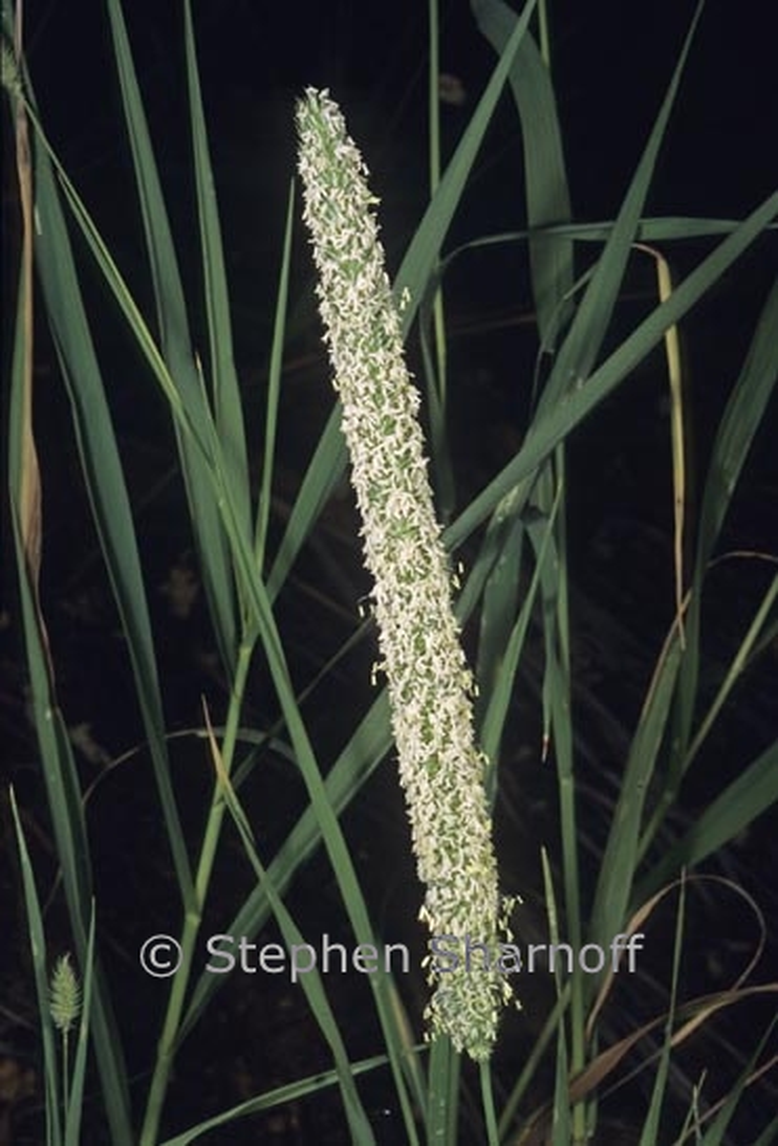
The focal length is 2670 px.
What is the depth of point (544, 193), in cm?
30.7
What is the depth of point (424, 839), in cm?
26.7
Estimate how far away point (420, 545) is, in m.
0.257
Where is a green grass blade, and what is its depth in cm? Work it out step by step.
Location: (66, 799)
Edge pixels: (15, 340), (122, 1144)
Size in the image = √((122 - 15)² + (1144 - 340)²) = 811 px
Real size ≈ 9.0 cm
Distance = focal length · real size / size in the image = 2670 · 9.0 / 811 = 29.6 cm
